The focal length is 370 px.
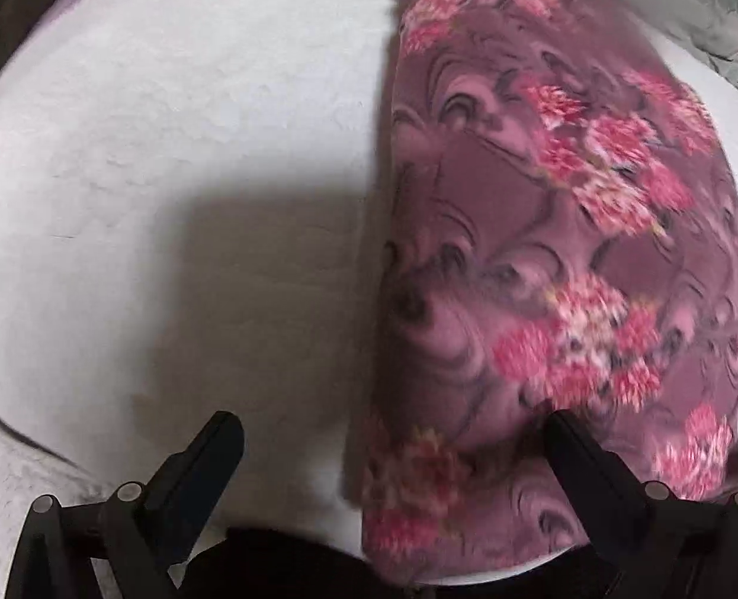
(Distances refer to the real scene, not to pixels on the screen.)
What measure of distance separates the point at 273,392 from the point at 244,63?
7.86 inches

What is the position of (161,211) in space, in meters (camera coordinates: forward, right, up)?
(0.163, -0.106, 0.046)

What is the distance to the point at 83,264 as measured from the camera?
0.157 m

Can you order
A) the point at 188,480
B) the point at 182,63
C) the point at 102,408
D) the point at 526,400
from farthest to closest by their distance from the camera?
1. the point at 182,63
2. the point at 102,408
3. the point at 526,400
4. the point at 188,480

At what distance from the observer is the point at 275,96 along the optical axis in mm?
182

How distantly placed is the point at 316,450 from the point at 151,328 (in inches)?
3.75

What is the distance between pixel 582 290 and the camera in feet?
0.373

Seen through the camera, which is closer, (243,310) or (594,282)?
(594,282)

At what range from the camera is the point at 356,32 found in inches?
7.99

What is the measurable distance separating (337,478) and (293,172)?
142mm

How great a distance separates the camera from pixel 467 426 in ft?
0.361

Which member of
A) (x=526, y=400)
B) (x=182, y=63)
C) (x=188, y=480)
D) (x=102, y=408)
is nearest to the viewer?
(x=188, y=480)

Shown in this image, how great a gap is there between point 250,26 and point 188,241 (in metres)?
0.181

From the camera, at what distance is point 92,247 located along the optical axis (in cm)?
15.9

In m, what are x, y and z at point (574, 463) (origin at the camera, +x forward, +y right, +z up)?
(0.085, 0.058, -0.047)

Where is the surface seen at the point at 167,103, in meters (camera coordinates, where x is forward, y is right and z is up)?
(0.181, -0.128, 0.123)

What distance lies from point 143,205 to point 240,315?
8.7 centimetres

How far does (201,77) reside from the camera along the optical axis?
187 millimetres

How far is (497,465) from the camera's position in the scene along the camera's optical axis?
0.110m

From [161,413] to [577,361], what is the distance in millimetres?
176

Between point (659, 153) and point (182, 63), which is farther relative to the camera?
point (182, 63)

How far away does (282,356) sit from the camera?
152 mm
